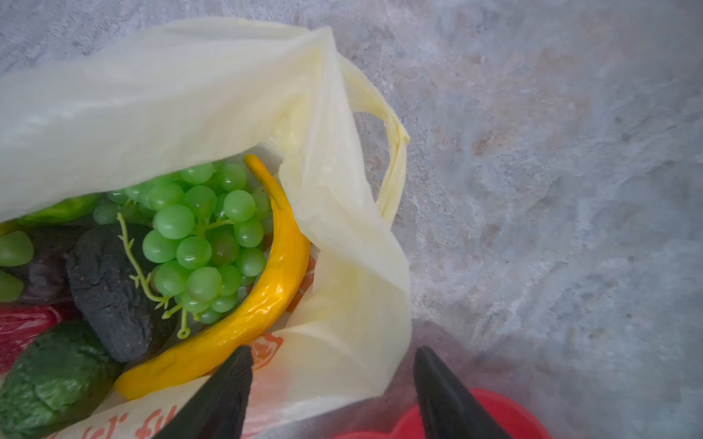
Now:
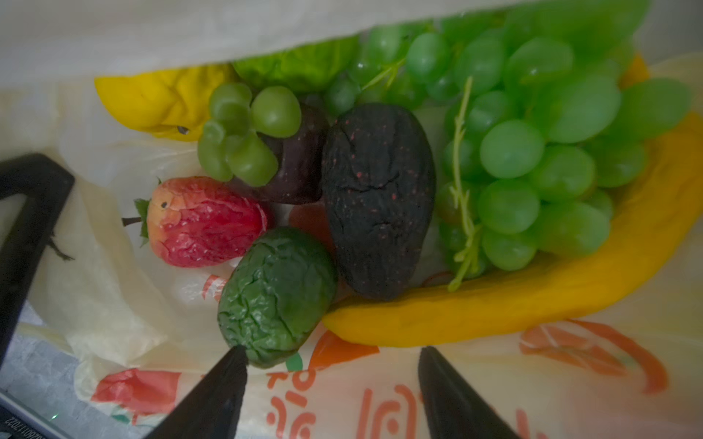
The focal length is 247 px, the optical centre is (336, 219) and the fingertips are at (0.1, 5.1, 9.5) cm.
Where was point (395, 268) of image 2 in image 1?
[131, 334]
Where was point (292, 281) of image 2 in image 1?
[50, 365]
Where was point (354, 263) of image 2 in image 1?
[101, 339]
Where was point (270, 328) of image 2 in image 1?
[30, 409]
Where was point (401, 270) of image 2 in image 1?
[136, 334]
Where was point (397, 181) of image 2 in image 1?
[105, 278]
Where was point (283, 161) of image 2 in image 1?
[31, 279]
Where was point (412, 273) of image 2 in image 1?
[148, 334]
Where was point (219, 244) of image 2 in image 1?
[9, 349]
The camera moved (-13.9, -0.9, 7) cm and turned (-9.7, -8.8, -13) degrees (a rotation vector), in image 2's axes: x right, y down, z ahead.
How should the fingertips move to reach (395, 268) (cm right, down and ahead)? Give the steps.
In image 1: (131, 334)
Lens distortion: small
With the camera's turn undone = (131, 334) rotated by (9.7, 8.8, 13) degrees = (182, 241)
Parallax in x = 182 − 395 = -213 px
Pixels from centre = 182 − 336 = -154 px
Depth = (focal length × move right − pixels from centre × move ahead) ÷ parallax = (247 × (-13.9) − (-154) × 7) ÷ (-213) = (-3433.3 − (-1078)) ÷ (-213) = -2355.3 ÷ (-213) = 11.1 cm
Right of the camera ≈ 2.7 cm
Down from the camera ≈ 2.0 cm
From the fingertips = (right, down, depth) − fingertips = (2.7, 2.0, 11.1) − (0.1, 5.1, 9.5) = (2.6, -3.1, 1.6) cm
Is that point where the fingertips would close? no
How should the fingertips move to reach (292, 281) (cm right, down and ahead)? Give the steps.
In image 1: (50, 365)
Lens distortion: small
With the camera's turn undone = (50, 365) rotated by (9.7, 8.8, 13) degrees = (122, 248)
Parallax in x = 122 − 292 = -170 px
Pixels from centre = 122 − 336 = -214 px
Depth = (focal length × move right − pixels from centre × move ahead) ÷ parallax = (247 × (-13.9) − (-214) × 7) ÷ (-170) = (-3433.3 − (-1498)) ÷ (-170) = -1935.3 ÷ (-170) = 11.4 cm
Right of the camera ≈ -2.0 cm
Down from the camera ≈ 2.7 cm
From the fingertips = (right, down, depth) − fingertips = (-2.0, 2.7, 11.4) − (0.1, 5.1, 9.5) = (-2.1, -2.4, 1.9) cm
Is that point where the fingertips would close? no
